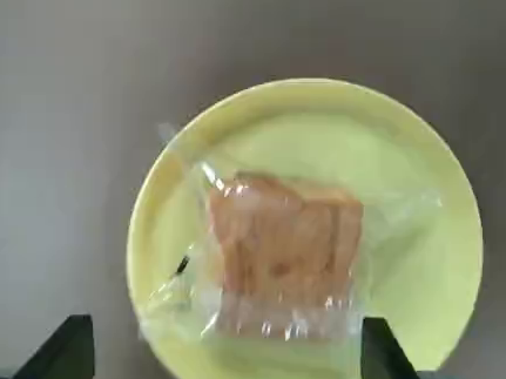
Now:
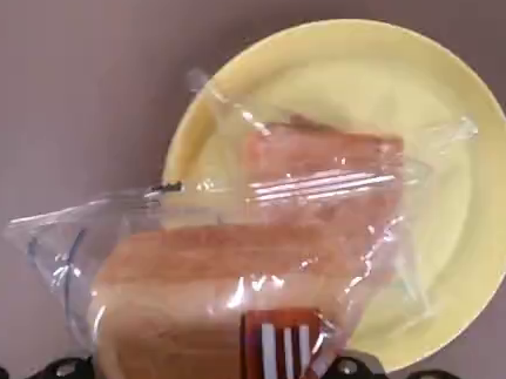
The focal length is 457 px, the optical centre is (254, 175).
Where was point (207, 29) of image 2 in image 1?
[181, 78]
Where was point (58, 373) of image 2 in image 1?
on the gripper
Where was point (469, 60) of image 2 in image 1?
[439, 126]
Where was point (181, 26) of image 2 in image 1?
[155, 73]
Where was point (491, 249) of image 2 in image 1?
[448, 317]
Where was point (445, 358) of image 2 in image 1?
out of view
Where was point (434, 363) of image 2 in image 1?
out of view
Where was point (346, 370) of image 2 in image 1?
on the gripper
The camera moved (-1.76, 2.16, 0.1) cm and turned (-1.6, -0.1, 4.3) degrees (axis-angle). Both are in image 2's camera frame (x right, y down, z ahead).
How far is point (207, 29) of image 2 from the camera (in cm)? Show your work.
In image 1: (181, 78)
Lens distortion: small
With the camera's turn undone = (181, 78) rotated by (1.6, 0.1, -4.3) degrees = (174, 70)
Parallax in y = 70 - 29 = 41 px
Pixels from centre = 70 - 175 = -105 px
Depth = (focal length * move down - pixels from centre * move ahead) / parallax = (457 * 2.16 - (-105) * 0.1) / 41 = (987.12 - (-10.5)) / 41 = 997.62 / 41 = 24.3 cm
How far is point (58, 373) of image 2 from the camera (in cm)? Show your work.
In image 1: it moves with the camera, so can't triangulate
Estimated depth ~ 10.3 cm
